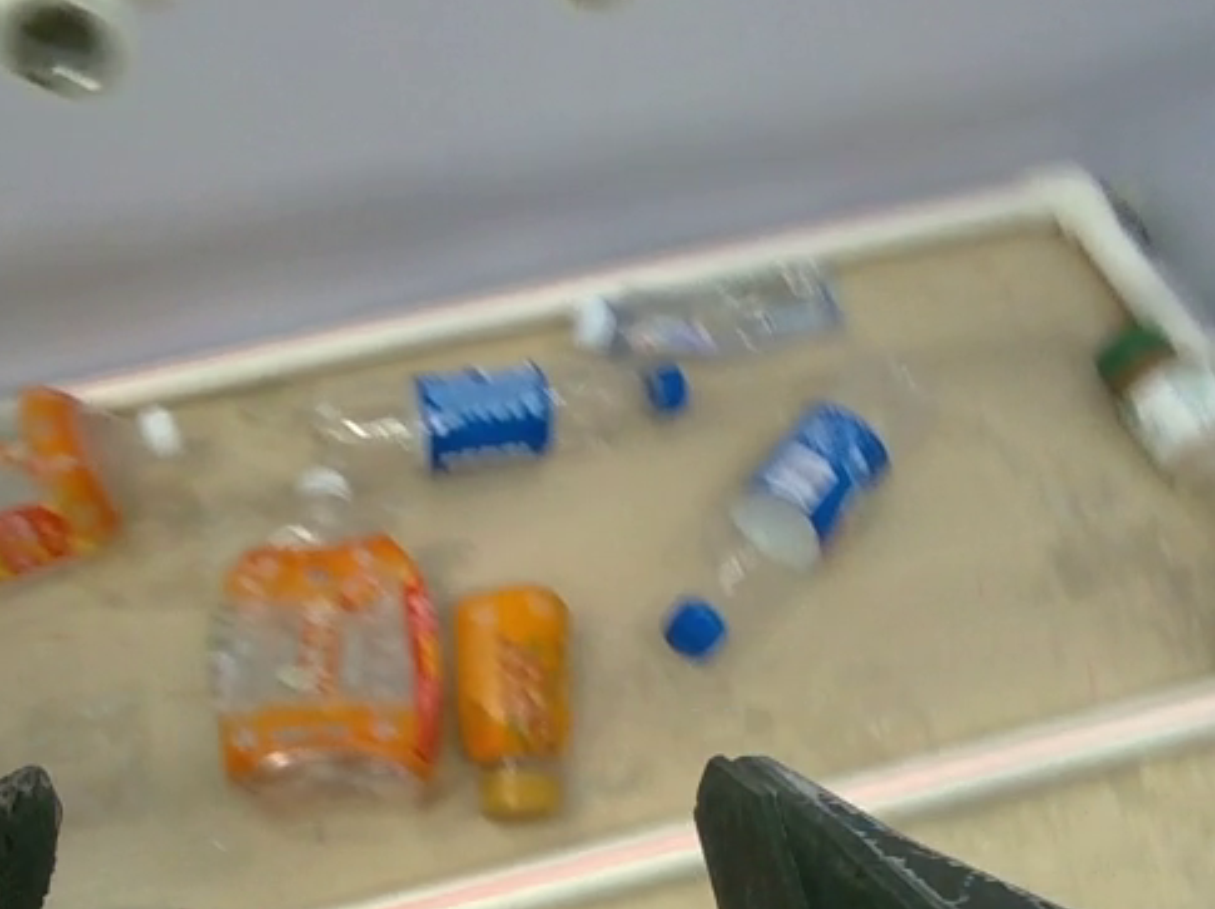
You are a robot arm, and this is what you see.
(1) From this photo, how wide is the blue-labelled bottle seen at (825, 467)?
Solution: 5.9cm.
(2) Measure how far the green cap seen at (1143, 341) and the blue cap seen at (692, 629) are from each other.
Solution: 35.6cm.
